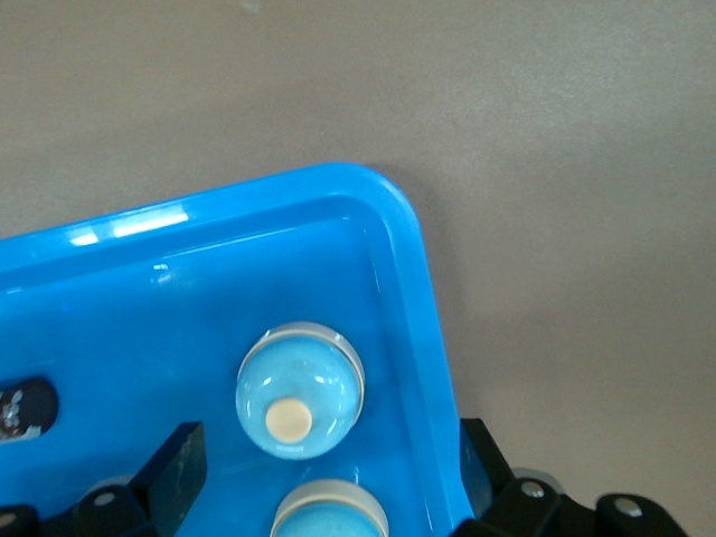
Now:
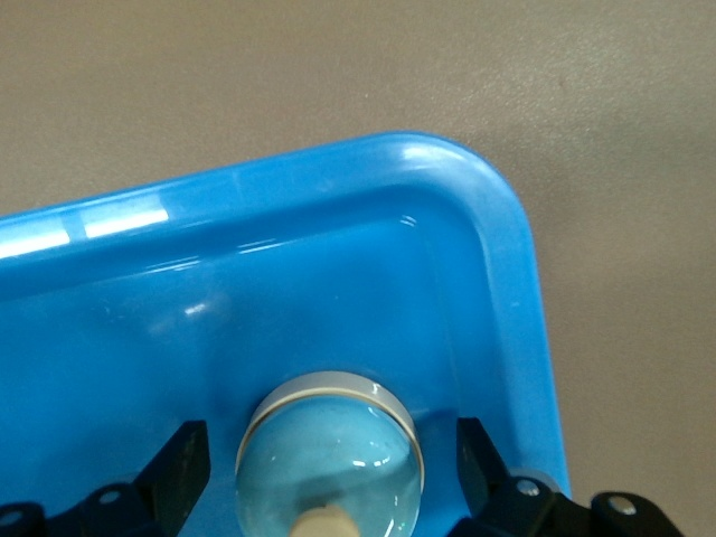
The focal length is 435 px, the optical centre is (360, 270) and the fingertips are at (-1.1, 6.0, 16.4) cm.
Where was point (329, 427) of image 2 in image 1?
[299, 353]
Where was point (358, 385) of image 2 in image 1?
[321, 329]
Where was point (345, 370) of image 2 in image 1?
[312, 321]
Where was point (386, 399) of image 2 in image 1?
[342, 343]
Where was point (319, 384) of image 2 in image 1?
[293, 327]
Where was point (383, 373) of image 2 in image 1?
[340, 325]
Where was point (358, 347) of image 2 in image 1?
[322, 306]
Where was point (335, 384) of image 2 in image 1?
[304, 327]
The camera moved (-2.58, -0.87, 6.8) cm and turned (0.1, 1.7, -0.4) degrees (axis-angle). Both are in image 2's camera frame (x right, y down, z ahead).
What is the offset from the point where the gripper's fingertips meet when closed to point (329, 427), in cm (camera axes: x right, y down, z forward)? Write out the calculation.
In image 1: (299, 353)
Lens distortion: small
With the camera's turn undone = (299, 353) rotated by (-0.1, -1.7, 0.4) degrees = (285, 354)
Disparity in y = 354 - 427 = -73 px
Pixels from centre = 354 - 270 = 84 px
Depth = (focal length · move down - pixels from centre · move ahead) / disparity = (435 · (-0.87) - 84 · 6.8) / (-73) = (-378.45 - 571.2) / (-73) = -949.65 / (-73) = 13.0 cm
Right of the camera = (x - centre x) · depth / focal length = (329 - 360) · 13.0 / 435 = -0.9 cm
Down from the camera = (y - centre y) · depth / focal length = (427 - 270) · 13.0 / 435 = 4.7 cm
From the fingertips = (right, down, depth) - fingertips = (-0.9, 4.7, 13.0) - (-1.1, 6.0, 16.4) = (0.2, -1.3, -3.4) cm
If I closed now, would that point be between the fingertips? maybe
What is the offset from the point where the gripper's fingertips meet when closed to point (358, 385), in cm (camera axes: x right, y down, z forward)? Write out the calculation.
In image 1: (321, 329)
Lens distortion: small
With the camera's turn undone = (321, 329) rotated by (-0.1, -1.7, 0.4) degrees = (308, 330)
Disparity in y = 330 - 385 = -55 px
Pixels from centre = 330 - 270 = 60 px
Depth = (focal length · move down - pixels from centre · move ahead) / disparity = (435 · (-0.87) - 60 · 6.8) / (-55) = (-378.45 - 408) / (-55) = -786.45 / (-55) = 14.3 cm
Right of the camera = (x - centre x) · depth / focal length = (358 - 360) · 14.3 / 435 = -0.1 cm
Down from the camera = (y - centre y) · depth / focal length = (385 - 270) · 14.3 / 435 = 3.8 cm
From the fingertips = (right, down, depth) - fingertips = (-0.1, 3.8, 14.3) - (-1.1, 6.0, 16.4) = (1.0, -2.2, -2.1) cm
If I closed now, would that point be between the fingertips? no
